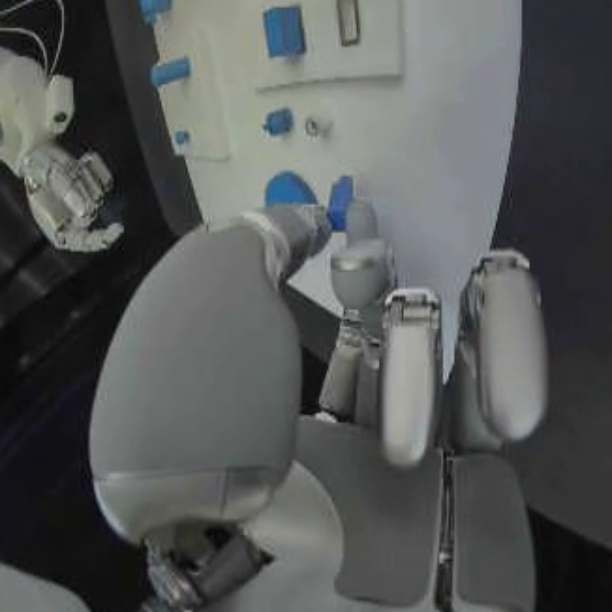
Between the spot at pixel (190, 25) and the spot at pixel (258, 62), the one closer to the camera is the spot at pixel (258, 62).
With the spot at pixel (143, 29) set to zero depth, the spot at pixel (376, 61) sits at -14.1 cm.
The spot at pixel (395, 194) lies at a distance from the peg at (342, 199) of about 3.4 cm.
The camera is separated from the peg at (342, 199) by 12.8 cm.
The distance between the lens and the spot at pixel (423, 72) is 8.8 cm.
